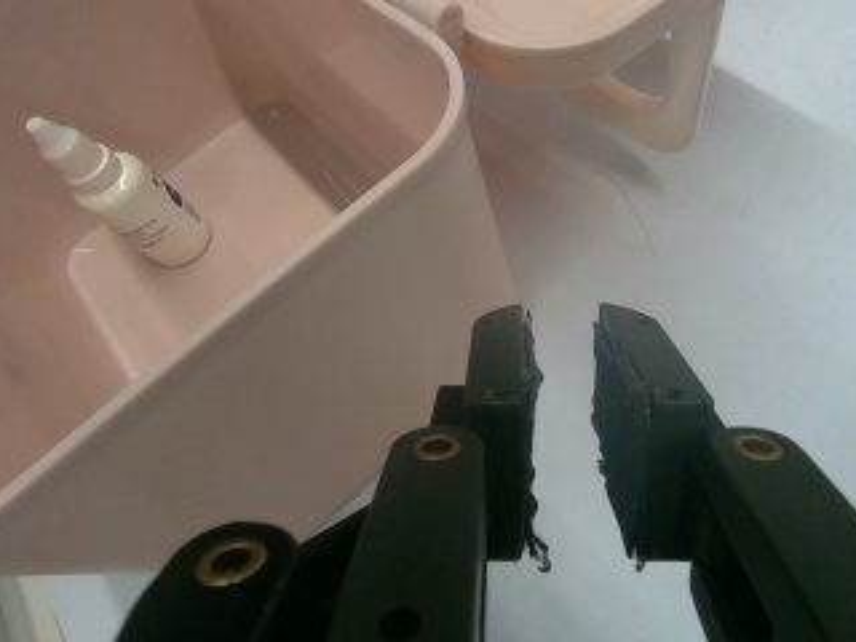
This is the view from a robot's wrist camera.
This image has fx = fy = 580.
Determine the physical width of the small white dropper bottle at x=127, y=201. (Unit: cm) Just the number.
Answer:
2.8
